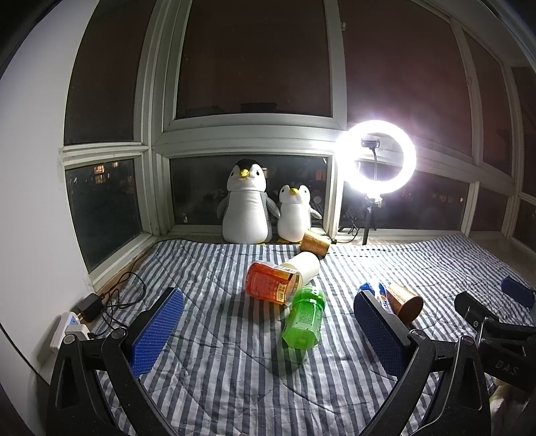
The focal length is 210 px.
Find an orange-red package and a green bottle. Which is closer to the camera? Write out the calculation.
Orange-red package: pixel (268, 282), depth ≈ 41.0 cm
Green bottle: pixel (302, 329), depth ≈ 30.1 cm
Comparison: 30.1 < 41.0
Closer to the camera: green bottle
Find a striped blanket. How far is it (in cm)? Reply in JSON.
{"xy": [224, 374], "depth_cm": 26.1}
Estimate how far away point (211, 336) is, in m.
0.34
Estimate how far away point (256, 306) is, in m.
0.43
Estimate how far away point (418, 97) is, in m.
0.59
